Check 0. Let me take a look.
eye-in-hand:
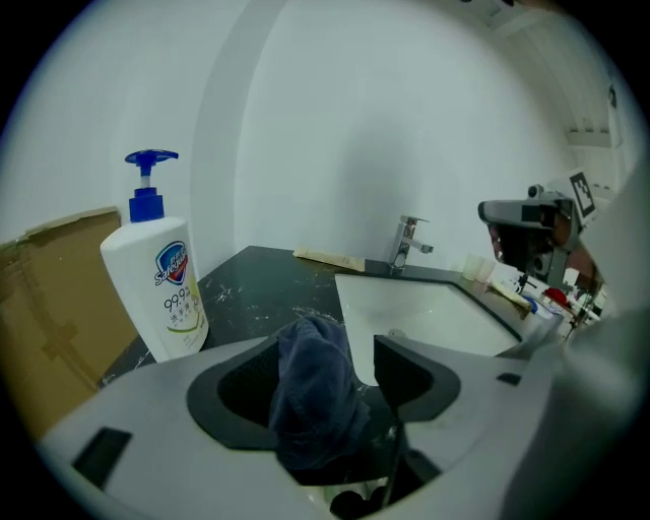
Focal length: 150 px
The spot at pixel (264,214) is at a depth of 18.4 inches.
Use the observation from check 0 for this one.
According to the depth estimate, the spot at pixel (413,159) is 16.9 inches from the camera.
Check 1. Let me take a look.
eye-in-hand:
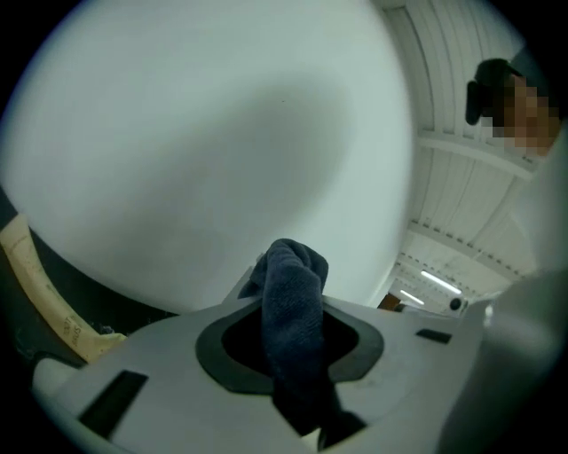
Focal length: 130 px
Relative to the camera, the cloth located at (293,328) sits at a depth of 2.6 inches.
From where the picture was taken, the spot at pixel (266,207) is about 8.5 inches away.
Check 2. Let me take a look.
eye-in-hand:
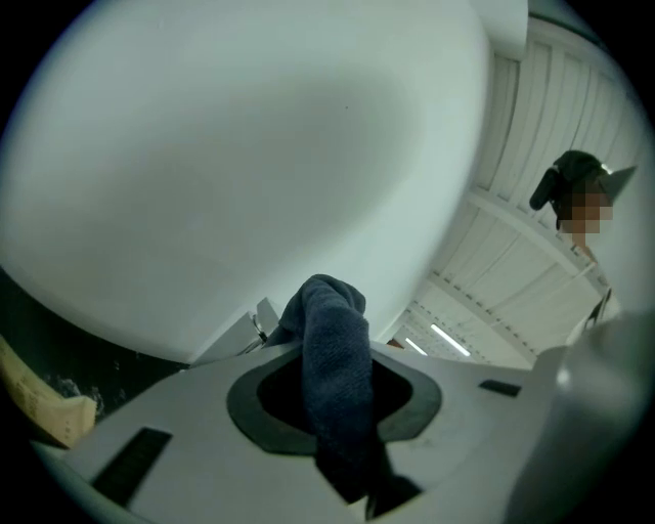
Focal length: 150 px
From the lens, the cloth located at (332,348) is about 2.8 inches away.
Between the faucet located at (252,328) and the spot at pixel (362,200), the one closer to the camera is the faucet located at (252,328).
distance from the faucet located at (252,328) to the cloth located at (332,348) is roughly 4.4 inches
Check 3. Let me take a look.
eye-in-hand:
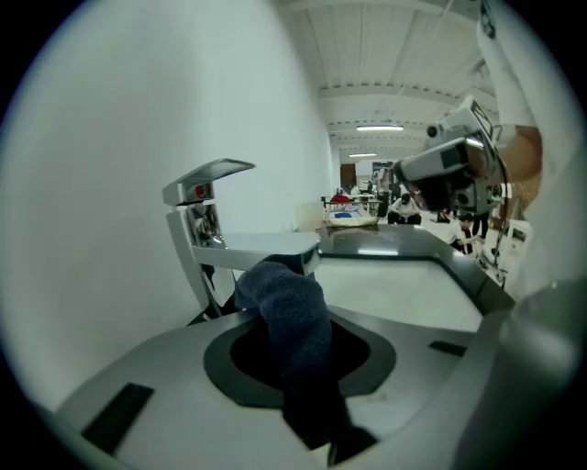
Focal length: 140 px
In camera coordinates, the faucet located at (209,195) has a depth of 4.6 inches.
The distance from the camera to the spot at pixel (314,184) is 41.9 inches.
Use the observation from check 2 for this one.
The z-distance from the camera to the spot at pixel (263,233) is 6.6 inches.
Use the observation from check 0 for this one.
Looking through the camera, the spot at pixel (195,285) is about 5.8 inches away.
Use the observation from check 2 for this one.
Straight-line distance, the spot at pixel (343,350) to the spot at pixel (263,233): 5.9 inches.
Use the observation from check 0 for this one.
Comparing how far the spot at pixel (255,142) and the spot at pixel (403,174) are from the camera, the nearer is the spot at pixel (255,142).
